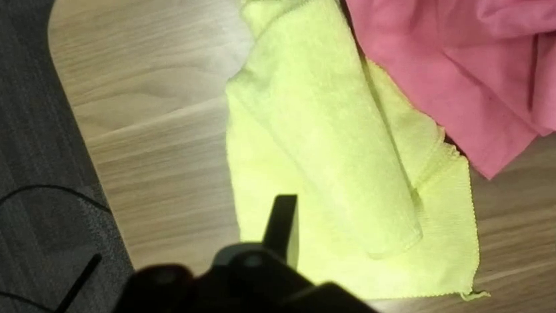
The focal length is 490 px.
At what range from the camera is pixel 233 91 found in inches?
12.09

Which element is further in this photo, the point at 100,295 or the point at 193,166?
the point at 100,295

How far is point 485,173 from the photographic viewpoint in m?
0.309

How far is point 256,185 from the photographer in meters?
0.333

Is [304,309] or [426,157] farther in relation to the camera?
[426,157]

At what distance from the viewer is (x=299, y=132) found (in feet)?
0.931

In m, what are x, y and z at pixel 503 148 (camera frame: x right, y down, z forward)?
(0.147, -0.005, 0.305)

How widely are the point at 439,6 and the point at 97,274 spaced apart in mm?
1124

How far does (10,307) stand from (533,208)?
128.4cm

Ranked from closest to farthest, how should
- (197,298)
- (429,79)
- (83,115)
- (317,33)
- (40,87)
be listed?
1. (197,298)
2. (317,33)
3. (429,79)
4. (83,115)
5. (40,87)

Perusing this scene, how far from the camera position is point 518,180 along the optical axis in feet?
1.023

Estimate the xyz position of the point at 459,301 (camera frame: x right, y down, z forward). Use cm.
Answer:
(12.7, 10.2, 33.4)

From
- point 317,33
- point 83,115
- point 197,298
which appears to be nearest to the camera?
point 197,298

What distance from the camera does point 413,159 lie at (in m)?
0.297

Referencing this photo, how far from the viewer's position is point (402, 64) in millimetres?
302

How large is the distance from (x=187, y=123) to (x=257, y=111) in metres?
0.069

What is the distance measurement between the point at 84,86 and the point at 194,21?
0.089 metres

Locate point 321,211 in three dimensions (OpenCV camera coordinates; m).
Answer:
(0.029, 0.037, 0.330)

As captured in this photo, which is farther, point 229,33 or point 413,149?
point 229,33

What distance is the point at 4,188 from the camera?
1209 millimetres

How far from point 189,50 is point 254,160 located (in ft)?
0.280

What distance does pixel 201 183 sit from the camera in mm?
349

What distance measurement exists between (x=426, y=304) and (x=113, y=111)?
0.840ft
